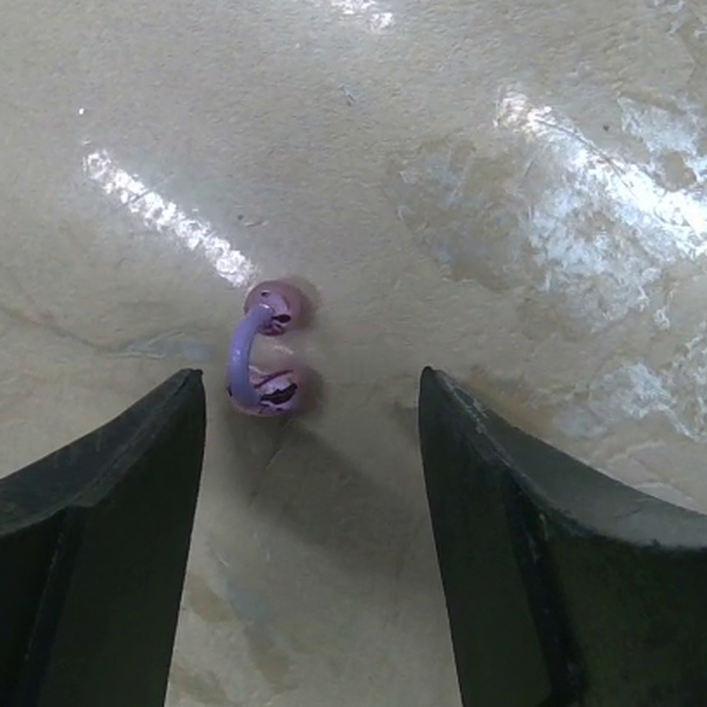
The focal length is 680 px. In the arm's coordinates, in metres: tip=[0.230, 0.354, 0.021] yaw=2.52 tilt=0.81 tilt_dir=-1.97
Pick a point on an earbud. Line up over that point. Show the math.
Earbud: at (258, 391)
Spot straight below the gripper: (319, 375)
Gap right in the picture ~ -0.014 m
Gap up in the picture ~ -0.004 m
Picture right, in the arm's axes = (cos(yaw), sin(yaw)) = (cos(2.52), sin(2.52)) = (-0.813, 0.582)
Picture up, in the arm's axes = (-sin(yaw), cos(yaw)) = (-0.582, -0.813)
Move = gap right * picture right + gap up * picture up = -0.014 * (-0.813, 0.582) + (-0.004) * (-0.582, -0.813) = (0.014, -0.005) m
Target = tip + move = (0.230, 0.354) + (0.014, -0.005) = (0.244, 0.349) m
Distance to move = sqrt(0.014**2 + (-0.005)**2) = 0.015 m
Lined up already (within 0.02 m)? 0.015 < 0.02, so yes
